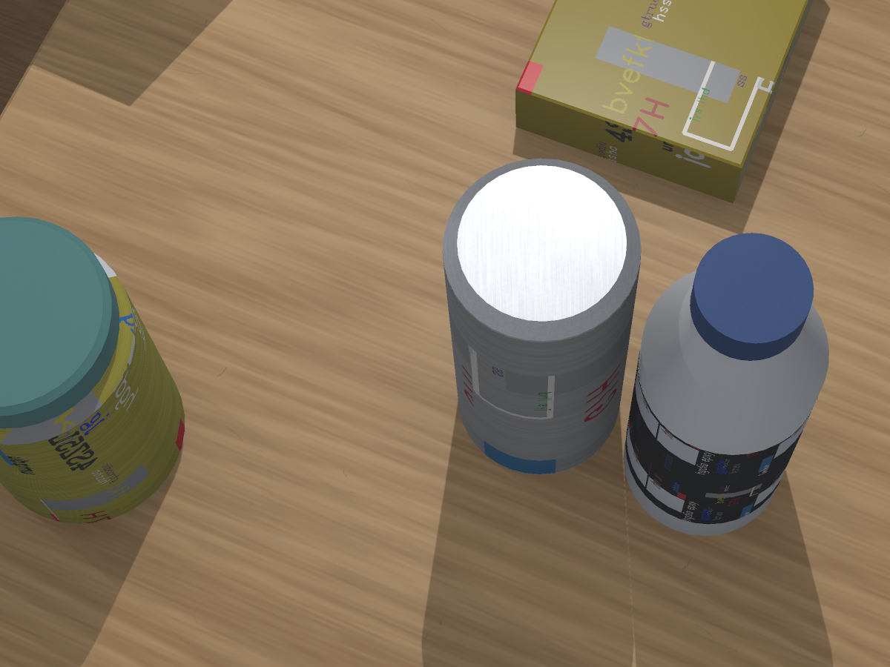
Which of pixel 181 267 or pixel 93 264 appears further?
pixel 181 267

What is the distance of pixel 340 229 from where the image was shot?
0.656 metres

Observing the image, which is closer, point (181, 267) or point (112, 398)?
point (112, 398)

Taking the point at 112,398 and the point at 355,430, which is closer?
the point at 112,398

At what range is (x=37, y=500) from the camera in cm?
59.4

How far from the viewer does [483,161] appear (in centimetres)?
66.2

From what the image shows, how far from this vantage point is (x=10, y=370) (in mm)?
521

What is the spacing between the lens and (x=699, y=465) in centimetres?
54.3

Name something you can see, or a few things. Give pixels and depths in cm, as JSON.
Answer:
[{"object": "can", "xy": [541, 311], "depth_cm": 49.9}]

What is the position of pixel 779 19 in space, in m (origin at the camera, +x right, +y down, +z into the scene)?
(0.113, -0.106, 0.644)

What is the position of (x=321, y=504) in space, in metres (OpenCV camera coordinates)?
(-0.040, 0.056, 0.622)

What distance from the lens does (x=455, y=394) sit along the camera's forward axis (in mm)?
633

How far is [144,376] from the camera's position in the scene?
56.3 centimetres

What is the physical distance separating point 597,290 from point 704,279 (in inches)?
1.25

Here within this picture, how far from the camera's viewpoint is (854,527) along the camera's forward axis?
2.008 feet

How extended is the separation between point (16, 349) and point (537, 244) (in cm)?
14.6

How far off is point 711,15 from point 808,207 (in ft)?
0.241

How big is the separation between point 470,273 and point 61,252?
118mm
